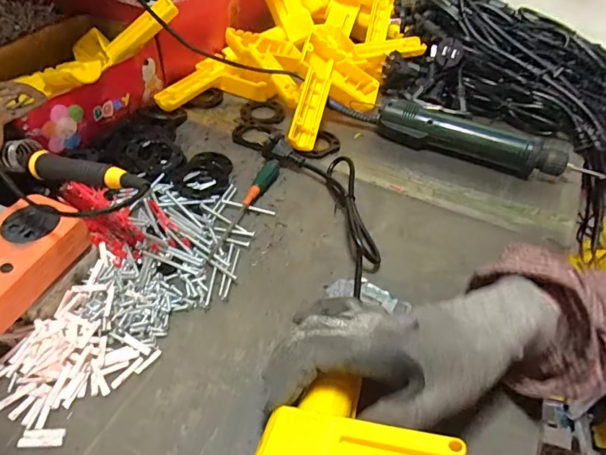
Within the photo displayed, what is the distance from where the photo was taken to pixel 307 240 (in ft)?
1.41

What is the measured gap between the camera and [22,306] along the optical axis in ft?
1.03

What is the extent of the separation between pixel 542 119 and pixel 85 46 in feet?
1.95

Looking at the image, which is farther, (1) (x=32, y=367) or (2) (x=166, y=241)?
(2) (x=166, y=241)

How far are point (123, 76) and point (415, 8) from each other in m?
0.41

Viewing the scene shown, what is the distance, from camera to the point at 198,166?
478 millimetres

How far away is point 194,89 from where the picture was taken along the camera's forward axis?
1.998 ft

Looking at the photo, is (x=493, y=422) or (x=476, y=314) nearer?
(x=476, y=314)

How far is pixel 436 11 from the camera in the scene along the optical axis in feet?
2.02

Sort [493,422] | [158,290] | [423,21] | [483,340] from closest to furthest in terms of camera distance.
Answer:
[483,340], [493,422], [158,290], [423,21]

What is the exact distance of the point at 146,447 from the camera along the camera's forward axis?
0.29m

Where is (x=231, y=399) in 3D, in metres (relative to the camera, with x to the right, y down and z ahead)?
(-0.052, 0.124, 0.315)

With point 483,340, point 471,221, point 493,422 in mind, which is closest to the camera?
point 483,340

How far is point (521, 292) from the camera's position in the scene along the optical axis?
0.28 metres

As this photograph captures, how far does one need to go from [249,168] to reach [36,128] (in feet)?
0.71

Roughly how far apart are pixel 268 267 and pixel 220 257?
0.04m

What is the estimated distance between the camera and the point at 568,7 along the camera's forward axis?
593 mm

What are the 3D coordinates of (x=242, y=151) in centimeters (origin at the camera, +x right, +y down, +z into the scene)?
(-7.2, -8.9, 52.0)

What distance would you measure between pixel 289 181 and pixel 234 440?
273 millimetres

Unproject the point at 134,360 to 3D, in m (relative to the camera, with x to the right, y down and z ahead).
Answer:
(-0.127, 0.100, 0.330)

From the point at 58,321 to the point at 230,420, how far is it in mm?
156

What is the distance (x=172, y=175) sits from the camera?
46.2 cm

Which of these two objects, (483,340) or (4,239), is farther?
(4,239)
